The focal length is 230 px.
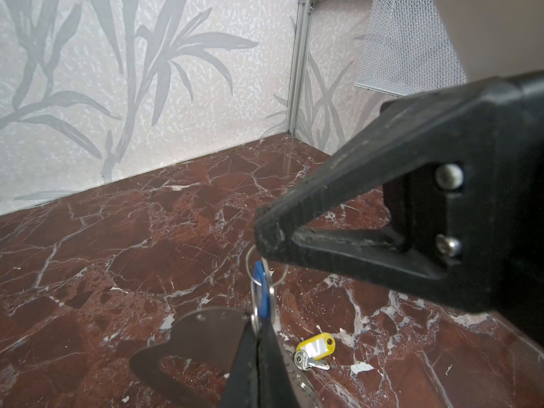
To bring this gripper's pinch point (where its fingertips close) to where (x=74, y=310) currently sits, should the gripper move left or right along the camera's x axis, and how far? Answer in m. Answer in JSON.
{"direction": "left", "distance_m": 0.256}

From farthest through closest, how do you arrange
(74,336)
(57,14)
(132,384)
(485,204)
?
1. (57,14)
2. (74,336)
3. (132,384)
4. (485,204)

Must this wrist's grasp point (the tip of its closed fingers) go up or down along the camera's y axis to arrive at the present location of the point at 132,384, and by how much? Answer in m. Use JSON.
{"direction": "down", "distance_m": 0.131}

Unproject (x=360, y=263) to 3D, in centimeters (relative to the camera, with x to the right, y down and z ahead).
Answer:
(3.1, 2.0, 8.5)

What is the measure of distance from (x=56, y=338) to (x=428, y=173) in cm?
39.7

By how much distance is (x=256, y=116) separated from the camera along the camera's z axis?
0.74m

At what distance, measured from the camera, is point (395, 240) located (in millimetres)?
101

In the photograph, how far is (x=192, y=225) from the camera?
1.397ft

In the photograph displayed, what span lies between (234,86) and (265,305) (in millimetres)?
660

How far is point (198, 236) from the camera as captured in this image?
406 millimetres

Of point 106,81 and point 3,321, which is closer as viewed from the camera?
point 3,321

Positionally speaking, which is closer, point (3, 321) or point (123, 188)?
point (3, 321)

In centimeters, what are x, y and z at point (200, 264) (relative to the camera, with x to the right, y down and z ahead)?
(-11.6, 9.1, 36.3)

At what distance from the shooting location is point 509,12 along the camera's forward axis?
0.246 feet

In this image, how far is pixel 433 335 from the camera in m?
0.32

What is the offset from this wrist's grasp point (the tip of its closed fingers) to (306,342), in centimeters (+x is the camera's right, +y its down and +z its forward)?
(4.7, 10.7, 18.9)

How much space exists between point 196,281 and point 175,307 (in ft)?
0.15

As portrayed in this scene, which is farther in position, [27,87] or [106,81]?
[106,81]

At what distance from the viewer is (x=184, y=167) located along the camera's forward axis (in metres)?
0.58

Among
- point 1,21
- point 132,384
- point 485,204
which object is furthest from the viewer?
point 1,21

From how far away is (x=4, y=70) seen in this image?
355mm

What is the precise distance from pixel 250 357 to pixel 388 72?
0.65 meters

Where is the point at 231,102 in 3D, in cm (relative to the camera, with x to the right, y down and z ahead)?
(-12.2, -27.7, 66.3)

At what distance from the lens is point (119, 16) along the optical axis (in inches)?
16.64

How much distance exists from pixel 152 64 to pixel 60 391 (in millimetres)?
543

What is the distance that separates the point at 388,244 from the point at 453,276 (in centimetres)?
2.4

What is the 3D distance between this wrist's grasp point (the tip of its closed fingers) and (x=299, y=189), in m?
0.06
